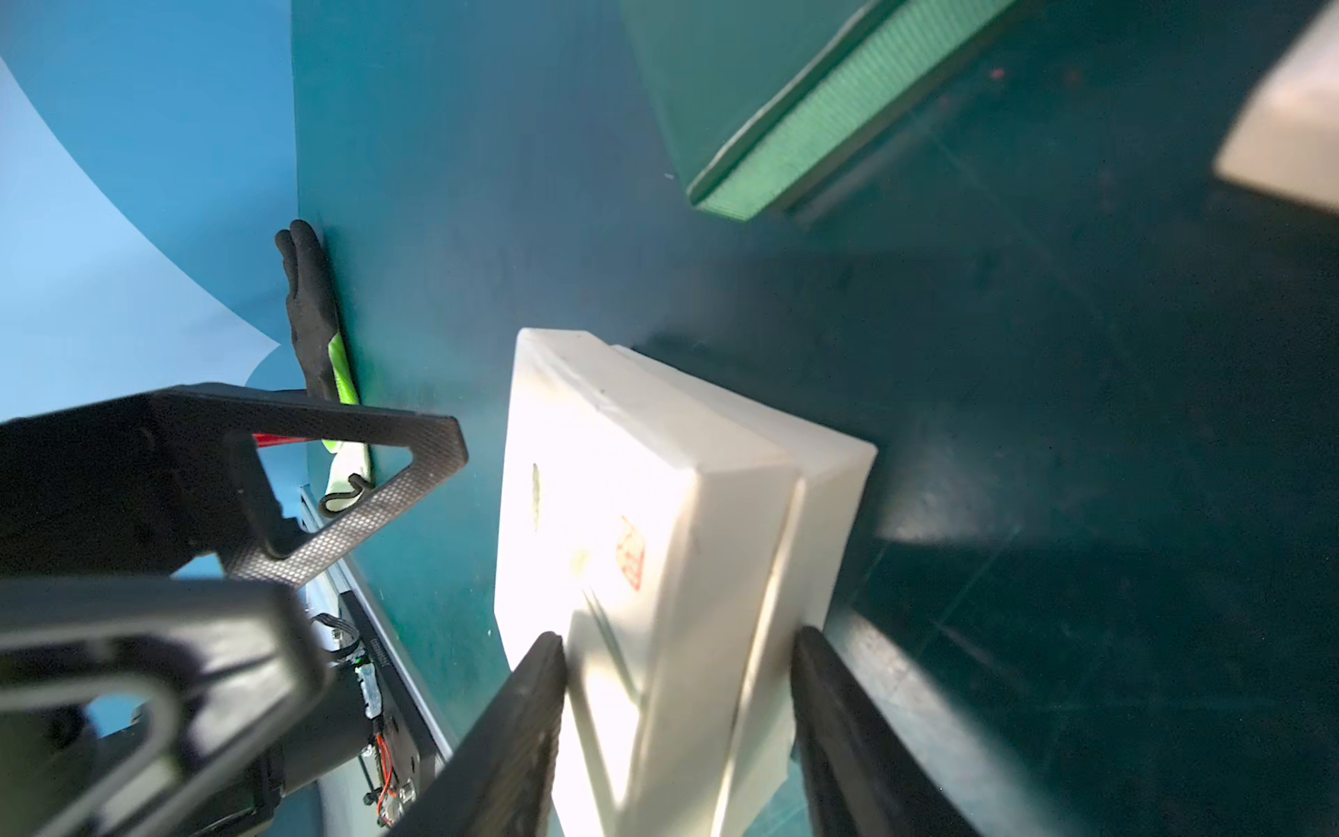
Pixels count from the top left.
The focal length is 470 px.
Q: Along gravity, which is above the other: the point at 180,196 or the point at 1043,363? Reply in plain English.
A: The point at 180,196 is higher.
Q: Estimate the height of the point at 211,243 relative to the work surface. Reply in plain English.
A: It's 60 millimetres up.
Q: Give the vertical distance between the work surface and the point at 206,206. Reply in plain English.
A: Its height is 62 millimetres.
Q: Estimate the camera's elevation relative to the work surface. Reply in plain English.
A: It's 101 millimetres up.
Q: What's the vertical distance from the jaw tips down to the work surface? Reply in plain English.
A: The tips are 35 millimetres up.
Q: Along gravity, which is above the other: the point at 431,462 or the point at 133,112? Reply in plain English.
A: It's the point at 133,112.
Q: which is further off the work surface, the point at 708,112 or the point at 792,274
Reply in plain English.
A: It's the point at 708,112.
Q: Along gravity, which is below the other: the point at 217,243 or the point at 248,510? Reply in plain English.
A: It's the point at 217,243.
